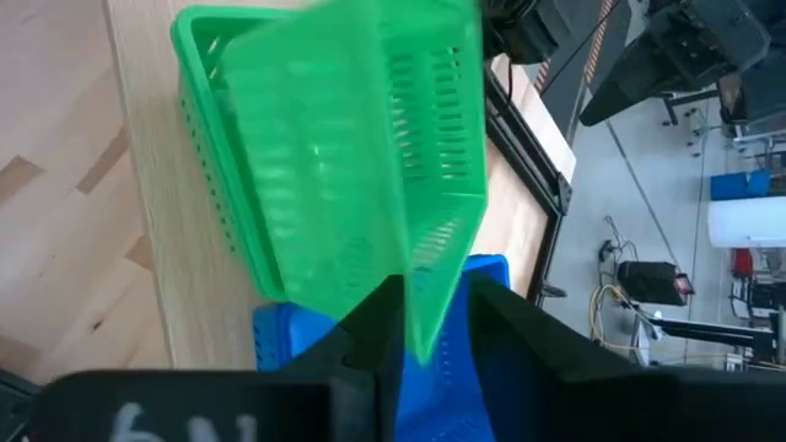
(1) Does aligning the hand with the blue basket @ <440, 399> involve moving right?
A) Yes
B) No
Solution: A) Yes
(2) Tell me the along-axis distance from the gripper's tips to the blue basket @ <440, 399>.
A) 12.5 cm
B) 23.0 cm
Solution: A) 12.5 cm
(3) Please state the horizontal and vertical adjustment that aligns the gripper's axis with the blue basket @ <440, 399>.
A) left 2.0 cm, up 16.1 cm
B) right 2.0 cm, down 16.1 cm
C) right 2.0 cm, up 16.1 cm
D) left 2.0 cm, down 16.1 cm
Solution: B) right 2.0 cm, down 16.1 cm
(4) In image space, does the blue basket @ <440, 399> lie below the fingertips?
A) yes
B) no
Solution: A) yes
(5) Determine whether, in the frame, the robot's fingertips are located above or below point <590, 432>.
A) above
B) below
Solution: A) above
